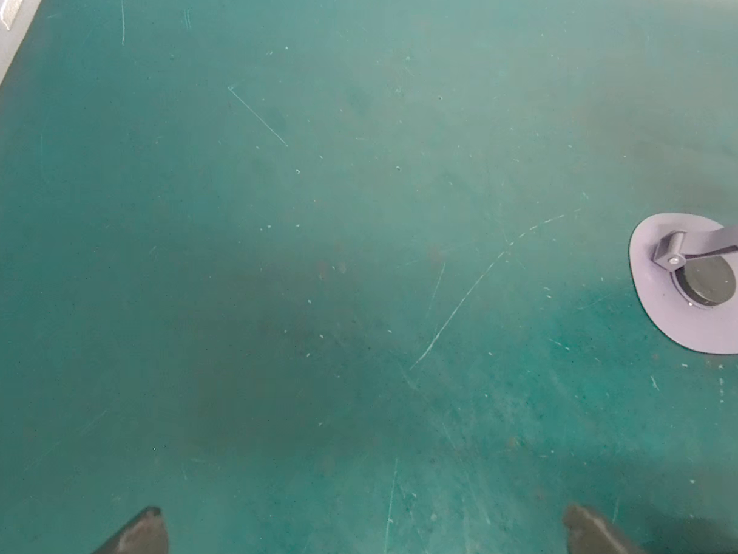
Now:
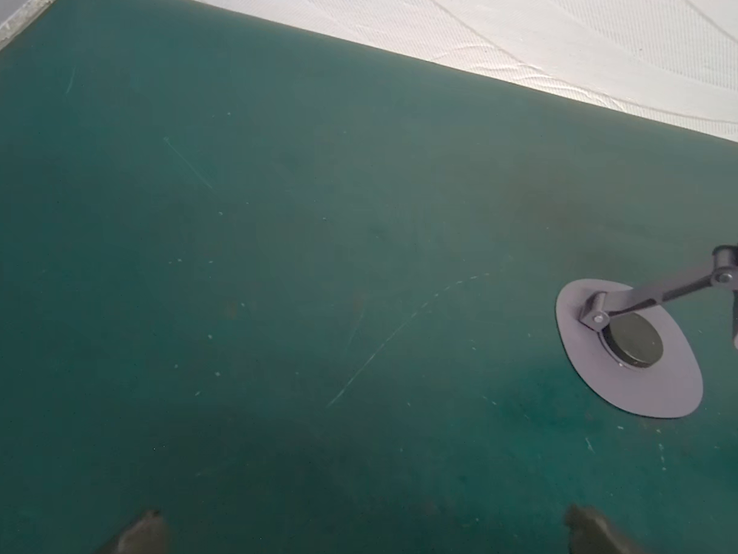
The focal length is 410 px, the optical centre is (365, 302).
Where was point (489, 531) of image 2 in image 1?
[563, 460]
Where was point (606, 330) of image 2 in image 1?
[680, 271]
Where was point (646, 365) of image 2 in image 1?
[716, 304]
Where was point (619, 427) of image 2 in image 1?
[683, 364]
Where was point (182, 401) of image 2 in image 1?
[296, 362]
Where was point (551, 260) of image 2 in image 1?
[627, 194]
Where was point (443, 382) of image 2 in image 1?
[520, 331]
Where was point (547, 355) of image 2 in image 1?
[618, 298]
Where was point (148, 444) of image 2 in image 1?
[276, 401]
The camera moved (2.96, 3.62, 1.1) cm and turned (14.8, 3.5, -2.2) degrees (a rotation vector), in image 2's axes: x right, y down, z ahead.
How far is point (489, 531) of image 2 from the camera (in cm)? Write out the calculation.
In image 1: (563, 460)
Lens distortion: small, but non-square pixels can throw off triangulation
Depth by eye ~ 16.7 cm
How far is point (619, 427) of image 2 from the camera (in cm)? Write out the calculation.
In image 1: (683, 364)
Lens distortion: small, but non-square pixels can throw off triangulation
Depth by eye ~ 20.3 cm
